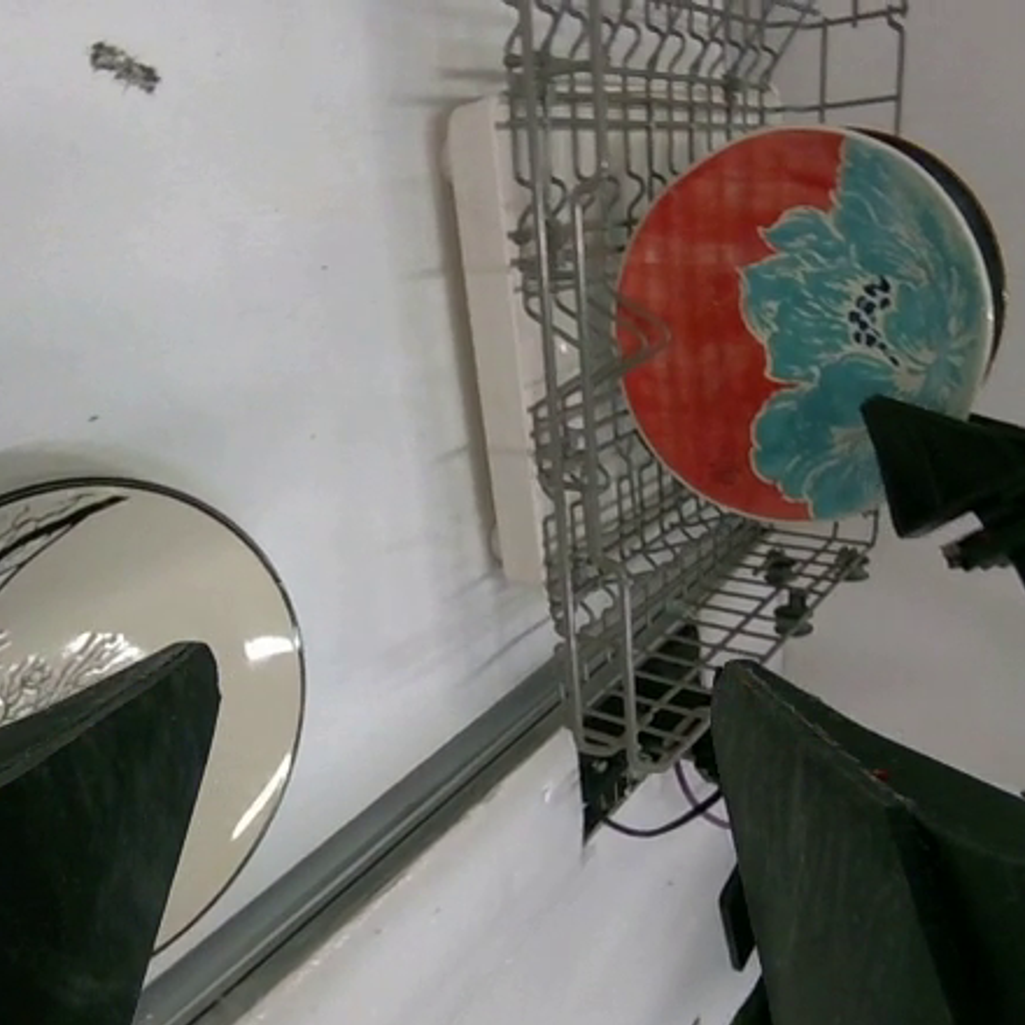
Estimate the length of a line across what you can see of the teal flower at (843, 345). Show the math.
Physical size ≈ 16.1 cm
Edge pixels: (752, 445), (959, 220)
Size in pixels = √((959 - 752)² + (445 - 220)²) = 306 px
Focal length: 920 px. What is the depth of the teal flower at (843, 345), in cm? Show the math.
Depth = focal length × physical size / size in pixels = 920 × 16.1 / 306 = 48.4 cm
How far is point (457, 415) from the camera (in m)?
0.544
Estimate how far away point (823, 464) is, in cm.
53.1
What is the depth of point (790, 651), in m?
1.013
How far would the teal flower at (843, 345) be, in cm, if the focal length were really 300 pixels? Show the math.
Depth = focal length × physical size / size in pixels = 300 × 16.1 / 306 = 15.8 cm
